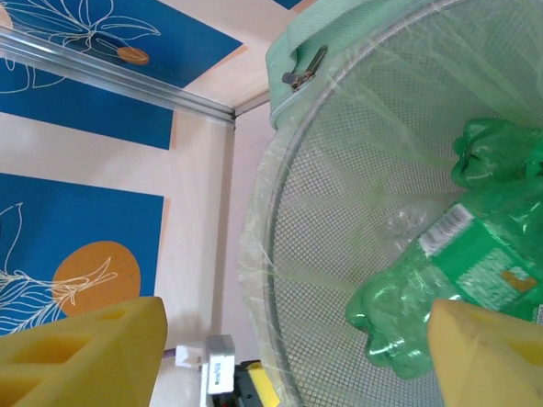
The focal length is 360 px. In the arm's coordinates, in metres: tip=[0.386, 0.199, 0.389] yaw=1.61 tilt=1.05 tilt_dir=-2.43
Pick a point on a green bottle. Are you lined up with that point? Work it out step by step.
Green bottle: at (469, 269)
Spot straight below the gripper: (503, 302)
Gap right in the image ≈ -0.012 m
Gap up in the image ≈ 0.017 m
Image right, in the arm's axes = (cos(yaw), sin(yaw)) = (cos(1.61), sin(1.61)) = (-0.039, 0.999)
Image up, in the arm's axes = (-sin(yaw), cos(yaw)) = (-0.999, -0.039)
Move = gap right × image right + gap up × image up = -0.012 × (-0.039, 0.999) + 0.017 × (-0.999, -0.039) = (-0.017, -0.013) m
Target = tip + move = (0.386, 0.199) + (-0.017, -0.013) = (0.369, 0.186) m
Length of the move = √((-0.017)² + (-0.013)²) = 0.021 m
Lined up (within 0.02 m)? 0.021 ≥ 0.02, so no
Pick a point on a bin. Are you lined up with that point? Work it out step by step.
Bin: at (276, 242)
Spot straight below the gripper: (503, 302)
Gap right in the image ≈ -0.129 m
Gap up in the image ≈ 0.039 m
Image right, in the arm's axes = (cos(yaw), sin(yaw)) = (cos(1.61), sin(1.61)) = (-0.039, 0.999)
Image up, in the arm's axes = (-sin(yaw), cos(yaw)) = (-0.999, -0.039)
Move = gap right × image right + gap up × image up = -0.129 × (-0.039, 0.999) + 0.039 × (-0.999, -0.039) = (-0.034, -0.130) m
Target = tip + move = (0.386, 0.199) + (-0.034, -0.130) = (0.352, 0.069) m
Length of the move = √((-0.034)² + (-0.130)²) = 0.134 m
Lined up (within 0.02 m)? 0.134 ≥ 0.02, so no
